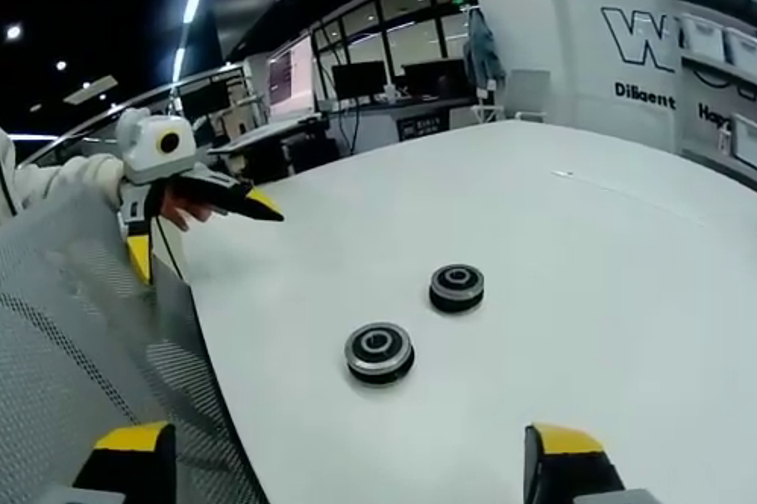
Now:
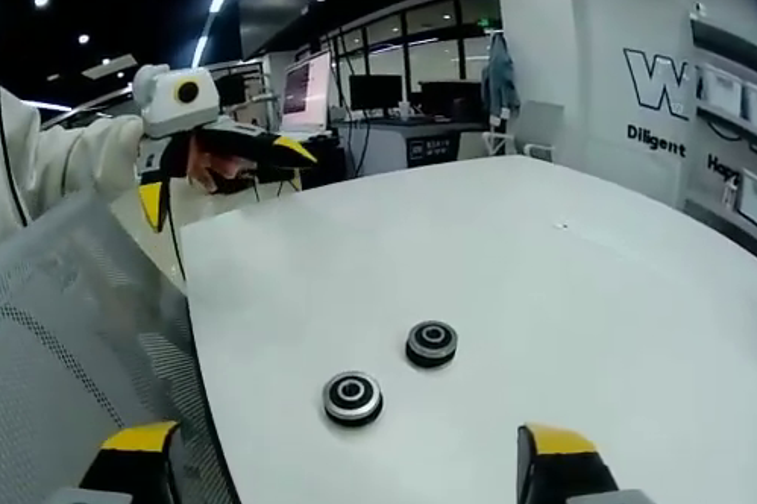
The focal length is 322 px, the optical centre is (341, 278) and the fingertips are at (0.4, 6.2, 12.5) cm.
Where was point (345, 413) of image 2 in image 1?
[371, 367]
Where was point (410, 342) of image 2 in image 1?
[433, 286]
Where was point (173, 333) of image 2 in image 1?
[178, 325]
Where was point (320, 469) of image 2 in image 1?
[349, 435]
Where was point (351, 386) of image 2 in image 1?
[376, 337]
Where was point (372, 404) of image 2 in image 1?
[401, 355]
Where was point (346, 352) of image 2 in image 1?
[365, 308]
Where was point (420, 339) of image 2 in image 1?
[444, 281]
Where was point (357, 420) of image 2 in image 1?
[385, 375]
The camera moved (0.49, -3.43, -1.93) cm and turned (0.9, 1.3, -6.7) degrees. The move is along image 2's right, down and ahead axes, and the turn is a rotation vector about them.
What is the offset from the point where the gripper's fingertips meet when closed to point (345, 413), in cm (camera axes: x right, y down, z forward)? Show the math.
Same point in image 1: (371, 367)
Lens distortion: too large to triangulate
Depth ≈ 20.4 cm
Right of the camera ≈ 0.3 cm
Down from the camera ≈ 9.1 cm
Offset = (right, down, depth) − fingertips = (0.3, 9.1, 20.4) − (0.4, 6.2, 12.5) = (-0.1, 2.9, 7.9) cm
Between the fingers? no
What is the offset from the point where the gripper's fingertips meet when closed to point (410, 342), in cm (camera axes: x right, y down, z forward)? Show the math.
Same point in image 1: (433, 286)
Lens distortion: small
Without the rotation = (433, 286) rotated by (-0.9, -1.3, 6.7) degrees = (423, 301)
Shift in y = 301 − 342 = -41 px
Pixels from centre = 301 − 278 = 23 px
Depth = (focal length × move down − pixels from centre × move ahead) / shift = (322 × (-3.43) − 23 × (-1.93)) / (-41) = (-1104.46 − (-44.39)) / (-41) = -1060.07 / (-41) = 25.9 cm
Right of the camera ≈ 5.7 cm
Down from the camera ≈ 5.3 cm
Offset = (right, down, depth) − fingertips = (5.7, 5.3, 25.9) − (0.4, 6.2, 12.5) = (5.3, -0.9, 13.4) cm
Between the fingers? no
